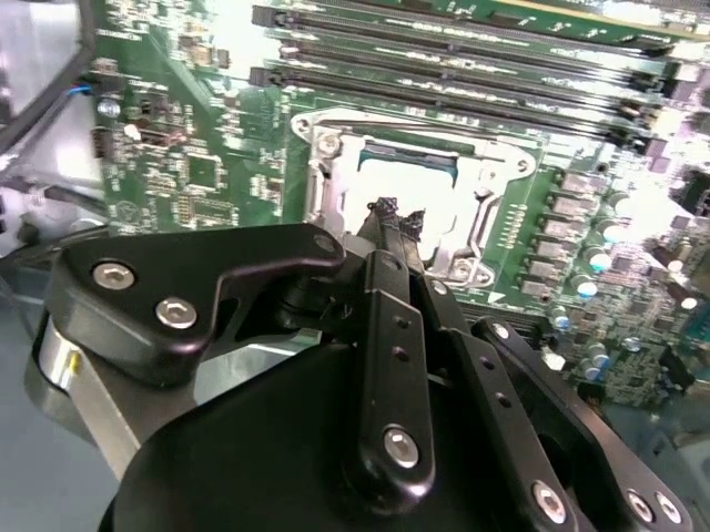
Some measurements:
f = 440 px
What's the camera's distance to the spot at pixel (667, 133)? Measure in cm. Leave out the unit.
15.6
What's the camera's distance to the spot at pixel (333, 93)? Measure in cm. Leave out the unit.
17.8
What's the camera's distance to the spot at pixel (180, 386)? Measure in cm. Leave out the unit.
7.3
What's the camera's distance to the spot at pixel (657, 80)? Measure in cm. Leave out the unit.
15.3
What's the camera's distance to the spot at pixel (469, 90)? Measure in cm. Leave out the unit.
17.1
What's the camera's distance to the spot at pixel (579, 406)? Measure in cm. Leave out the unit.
10.0
